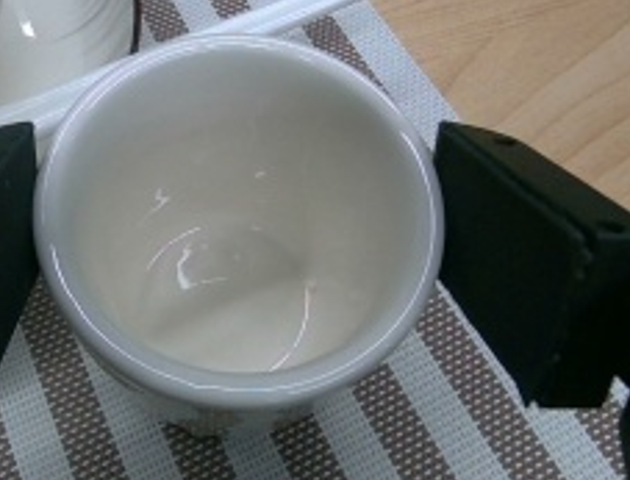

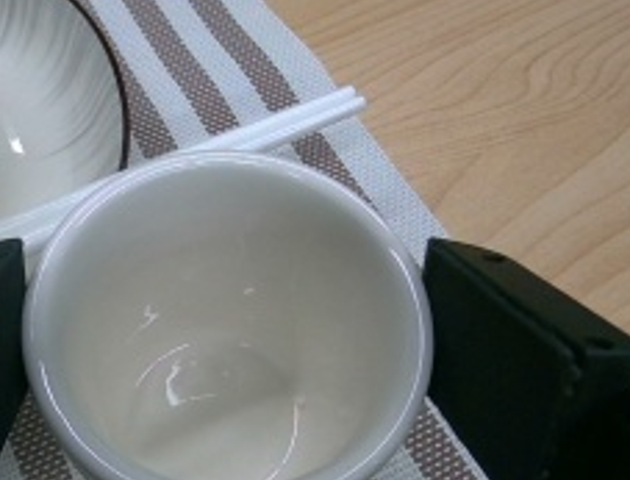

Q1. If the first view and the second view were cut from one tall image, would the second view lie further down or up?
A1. up

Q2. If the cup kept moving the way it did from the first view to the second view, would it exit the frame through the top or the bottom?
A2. the bottom

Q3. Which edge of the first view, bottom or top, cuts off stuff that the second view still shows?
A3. top

